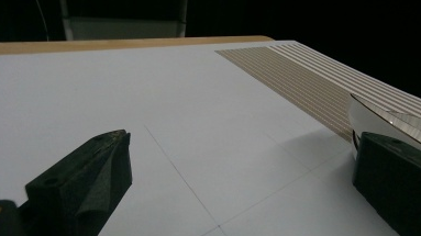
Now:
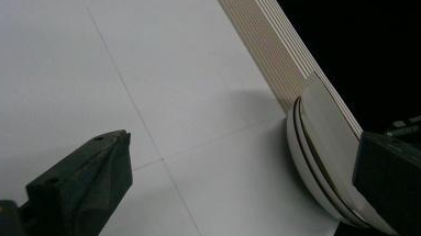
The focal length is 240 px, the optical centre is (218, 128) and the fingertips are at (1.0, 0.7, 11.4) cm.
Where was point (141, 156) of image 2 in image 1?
[197, 227]
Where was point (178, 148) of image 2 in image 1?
[234, 212]
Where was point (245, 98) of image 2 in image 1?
[298, 144]
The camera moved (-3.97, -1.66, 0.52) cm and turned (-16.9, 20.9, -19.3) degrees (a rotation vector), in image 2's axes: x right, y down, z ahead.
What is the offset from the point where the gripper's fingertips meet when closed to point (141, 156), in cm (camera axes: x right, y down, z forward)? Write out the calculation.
Same point in image 1: (197, 227)
Lens distortion: small
Without the rotation = (197, 227) rotated by (16.9, -20.9, 19.3) degrees = (85, 131)
Parallax in x = 85 - 141 = -56 px
Pixels from centre = 85 - 218 = -133 px
Depth = (focal length * move right - pixels from centre * move ahead) / parallax = (240 * (-3.97) - (-133) * 0.52) / (-56) = (-952.8 - (-69.16)) / (-56) = -883.64 / (-56) = 15.8 cm
Right of the camera = (x - centre x) * depth / focal length = (141 - 218) * 15.8 / 240 = -5.1 cm
Down from the camera = (y - centre y) * depth / focal length = (156 - 128) * 15.8 / 240 = 1.8 cm
From the fingertips = (right, down, depth) - fingertips = (-5.1, 1.8, 15.8) - (1.0, 0.7, 11.4) = (-6.1, 1.1, 4.4) cm
If I closed now, would that point be between the fingertips? no
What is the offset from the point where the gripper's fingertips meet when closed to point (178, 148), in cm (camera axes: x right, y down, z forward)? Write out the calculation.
Same point in image 1: (234, 212)
Lens distortion: small
Without the rotation = (234, 212) rotated by (16.9, -20.9, 19.3) degrees = (129, 127)
Parallax in x = 129 - 178 = -49 px
Pixels from centre = 129 - 218 = -89 px
Depth = (focal length * move right - pixels from centre * move ahead) / parallax = (240 * (-3.97) - (-89) * 0.52) / (-49) = (-952.8 - (-46.28)) / (-49) = -906.52 / (-49) = 18.5 cm
Right of the camera = (x - centre x) * depth / focal length = (178 - 218) * 18.5 / 240 = -3.1 cm
Down from the camera = (y - centre y) * depth / focal length = (148 - 128) * 18.5 / 240 = 1.5 cm
From the fingertips = (right, down, depth) - fingertips = (-3.1, 1.5, 18.5) - (1.0, 0.7, 11.4) = (-4.1, 0.8, 7.1) cm
If I closed now, would that point be between the fingertips? no
